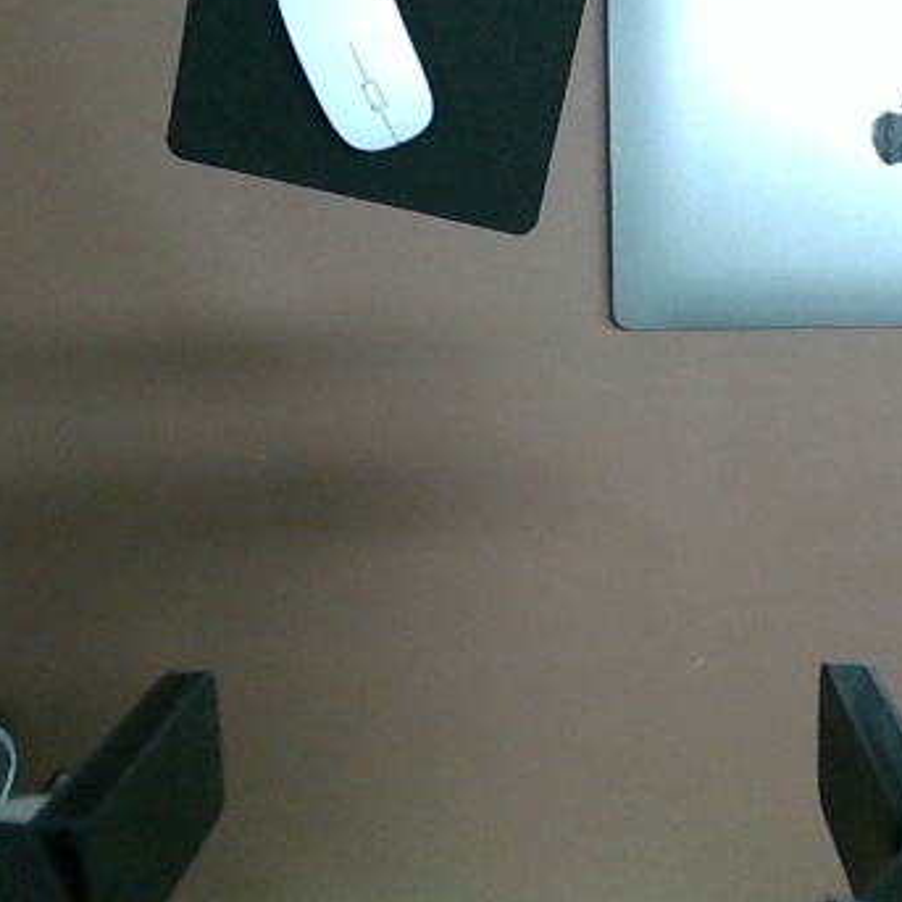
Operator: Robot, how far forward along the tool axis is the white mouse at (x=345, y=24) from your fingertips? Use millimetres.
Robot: Approximately 369 millimetres.
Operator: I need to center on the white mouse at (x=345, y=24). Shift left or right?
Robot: That's left.
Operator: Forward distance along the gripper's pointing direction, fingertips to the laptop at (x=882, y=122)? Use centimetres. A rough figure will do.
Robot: 39 centimetres in the pointing direction.
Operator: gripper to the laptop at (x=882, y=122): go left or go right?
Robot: My answer: right.
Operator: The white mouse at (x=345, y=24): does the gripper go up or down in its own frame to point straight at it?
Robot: It's up.
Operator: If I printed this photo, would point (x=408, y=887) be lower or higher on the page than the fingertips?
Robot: Point (x=408, y=887) is lower in the photo.
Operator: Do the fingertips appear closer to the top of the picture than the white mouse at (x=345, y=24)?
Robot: No.
